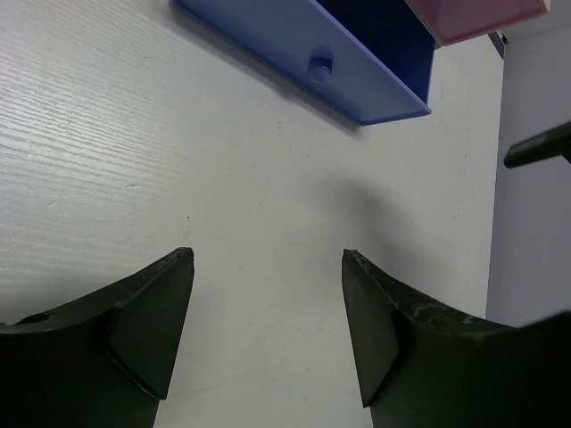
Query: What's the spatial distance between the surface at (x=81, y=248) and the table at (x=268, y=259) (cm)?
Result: 14.1 cm
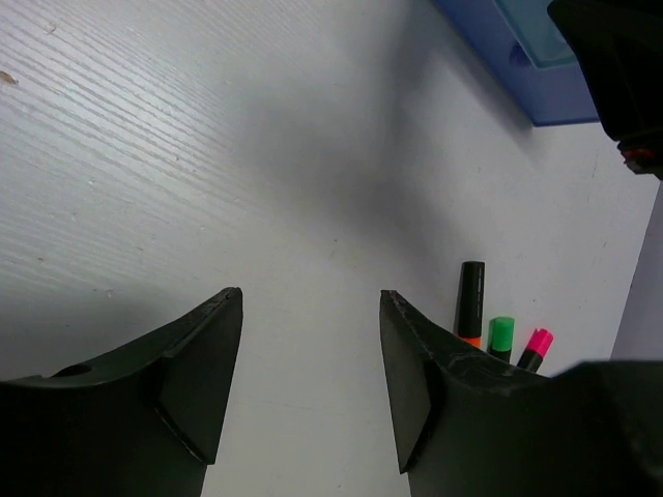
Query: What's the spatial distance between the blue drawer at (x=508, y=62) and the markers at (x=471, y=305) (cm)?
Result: 21.9 cm
